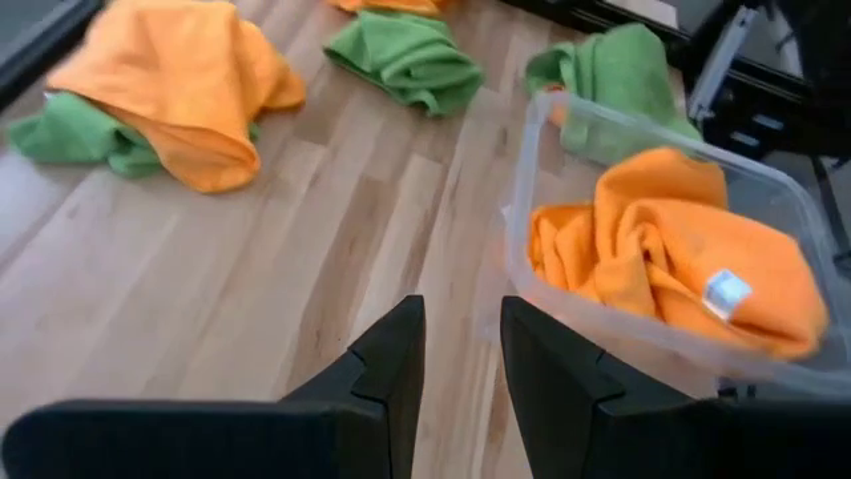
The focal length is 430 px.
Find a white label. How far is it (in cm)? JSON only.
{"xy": [728, 290], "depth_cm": 28.0}
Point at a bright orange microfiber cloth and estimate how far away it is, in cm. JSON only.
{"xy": [652, 252], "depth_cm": 33.0}
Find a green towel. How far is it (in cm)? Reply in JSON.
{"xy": [394, 47], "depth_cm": 48.6}
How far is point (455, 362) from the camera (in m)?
0.38
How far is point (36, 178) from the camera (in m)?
0.37
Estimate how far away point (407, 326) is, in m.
0.08
